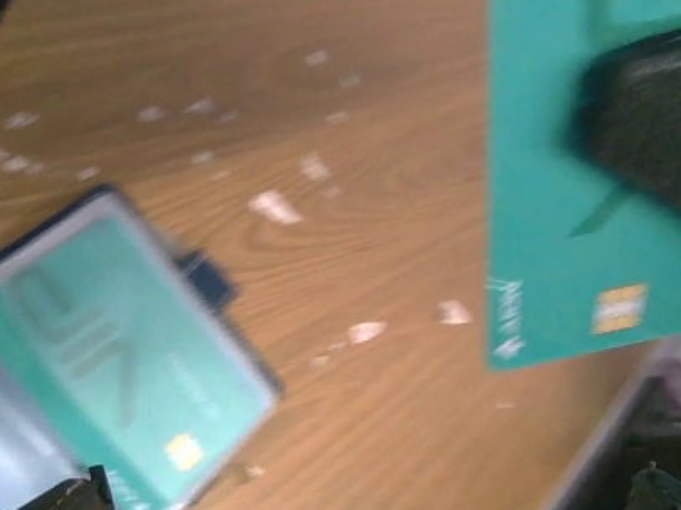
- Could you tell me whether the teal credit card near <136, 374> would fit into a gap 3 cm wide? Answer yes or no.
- no
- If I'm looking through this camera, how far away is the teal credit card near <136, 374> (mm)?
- 208 mm
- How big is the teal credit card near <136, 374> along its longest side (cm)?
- 9.0 cm
